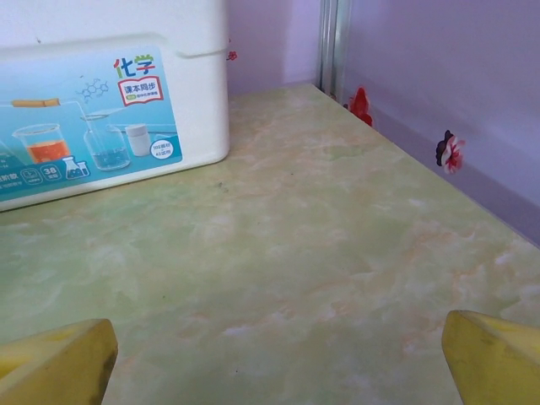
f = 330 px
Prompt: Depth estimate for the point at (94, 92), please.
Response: around 9 in

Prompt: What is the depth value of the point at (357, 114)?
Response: around 20 in

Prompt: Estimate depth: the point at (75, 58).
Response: around 9 in

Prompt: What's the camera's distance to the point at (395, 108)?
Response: around 17 in

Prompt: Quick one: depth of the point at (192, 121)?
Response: around 11 in

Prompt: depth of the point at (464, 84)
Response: around 13 in

